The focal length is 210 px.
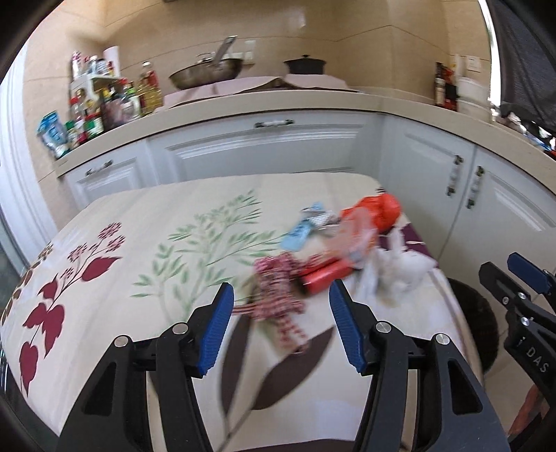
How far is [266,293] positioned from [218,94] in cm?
63.5

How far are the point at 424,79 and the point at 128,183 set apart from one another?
1.263 metres

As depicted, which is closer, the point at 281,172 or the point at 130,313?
the point at 130,313

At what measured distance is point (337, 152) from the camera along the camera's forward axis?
2.263ft

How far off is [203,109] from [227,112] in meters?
0.068

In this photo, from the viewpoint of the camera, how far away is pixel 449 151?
0.413 meters

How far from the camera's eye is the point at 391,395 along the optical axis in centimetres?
4.2

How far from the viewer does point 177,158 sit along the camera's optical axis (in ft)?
1.874

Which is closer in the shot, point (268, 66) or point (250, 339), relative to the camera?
point (250, 339)

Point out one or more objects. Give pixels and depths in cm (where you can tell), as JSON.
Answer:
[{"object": "white tissue wad", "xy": [403, 269], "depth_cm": 16.3}, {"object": "checked ribbon", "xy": [278, 289], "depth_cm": 16.9}, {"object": "orange bag", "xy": [377, 210], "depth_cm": 22.6}, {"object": "flowered tabletop", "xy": [146, 250], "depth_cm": 25.1}, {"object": "clear wrapper", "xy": [354, 240]}, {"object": "red tube", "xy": [325, 278], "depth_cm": 17.9}]

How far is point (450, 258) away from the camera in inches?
19.35

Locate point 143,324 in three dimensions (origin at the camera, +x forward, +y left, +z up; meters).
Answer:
(0.161, 0.133, -0.088)

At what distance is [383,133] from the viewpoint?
67.0 centimetres

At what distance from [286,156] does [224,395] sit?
0.652 meters

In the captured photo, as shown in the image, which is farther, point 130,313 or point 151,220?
point 151,220

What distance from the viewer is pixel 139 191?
441 mm

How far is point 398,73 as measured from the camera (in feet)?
1.934

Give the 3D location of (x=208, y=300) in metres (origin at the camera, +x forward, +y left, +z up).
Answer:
(0.187, 0.069, -0.064)
